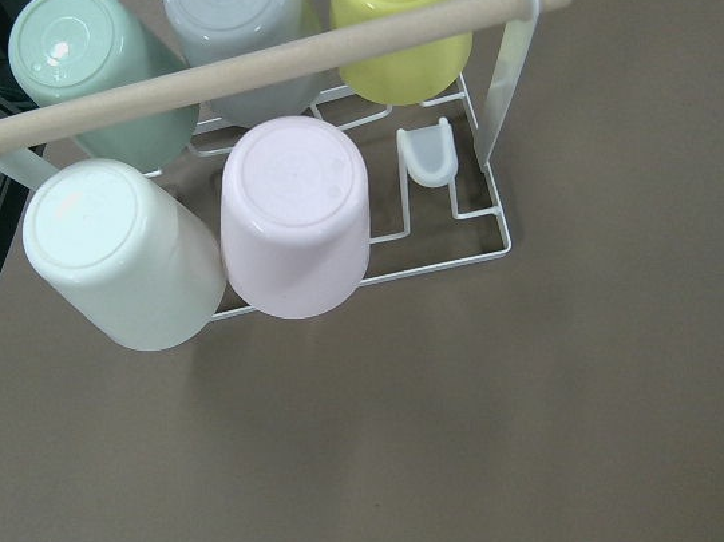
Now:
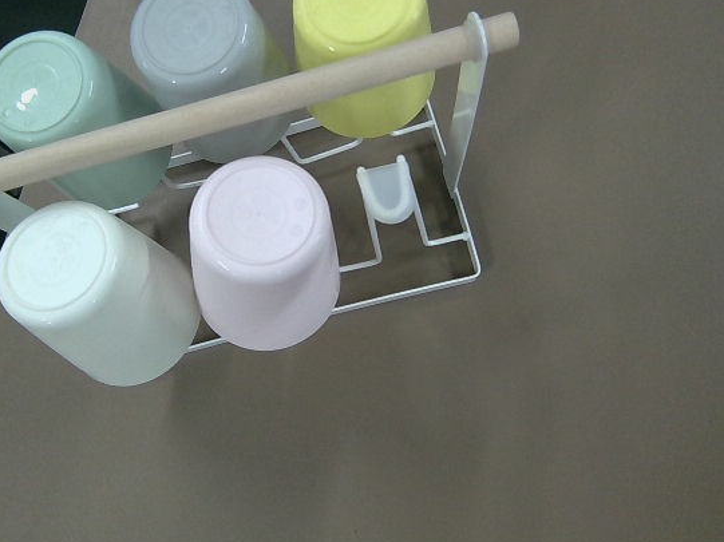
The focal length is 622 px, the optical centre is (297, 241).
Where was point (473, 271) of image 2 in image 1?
[502, 246]
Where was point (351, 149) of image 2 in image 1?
[380, 119]
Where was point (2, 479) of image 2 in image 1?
[19, 444]
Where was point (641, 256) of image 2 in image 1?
[676, 235]
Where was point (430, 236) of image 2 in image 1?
[459, 209]
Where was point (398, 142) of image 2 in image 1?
[430, 112]
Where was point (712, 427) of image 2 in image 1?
out of view
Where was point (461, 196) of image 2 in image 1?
[492, 169]
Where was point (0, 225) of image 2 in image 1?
[26, 182]
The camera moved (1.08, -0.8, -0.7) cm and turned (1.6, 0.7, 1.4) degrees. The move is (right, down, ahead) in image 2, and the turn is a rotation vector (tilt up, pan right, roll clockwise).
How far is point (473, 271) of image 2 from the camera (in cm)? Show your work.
Match in image 1: (502, 246)
Lens distortion: small
Without the rotation = (502, 246) rotated by (-1.6, -0.7, -1.4) degrees = (494, 258)
Shift in x = 494 - 473 = 21 px
Pixels from centre = 494 - 297 = 197 px
Depth = (focal length * move right - pixels from centre * move ahead) / shift = (622 * 1.08 - 197 * (-0.7)) / 21 = (671.76 - (-137.9)) / 21 = 809.66 / 21 = 38.6 cm
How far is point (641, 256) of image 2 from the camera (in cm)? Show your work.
Match in image 1: (676, 235)
Lens distortion: small
Without the rotation = (676, 235) rotated by (-1.6, -0.7, -1.4) degrees = (666, 243)
Shift in x = 666 - 641 = 25 px
Pixels from centre = 666 - 297 = 369 px
Depth = (focal length * move right - pixels from centre * move ahead) / shift = (622 * 1.08 - 369 * (-0.7)) / 25 = (671.76 - (-258.3)) / 25 = 930.06 / 25 = 37.2 cm
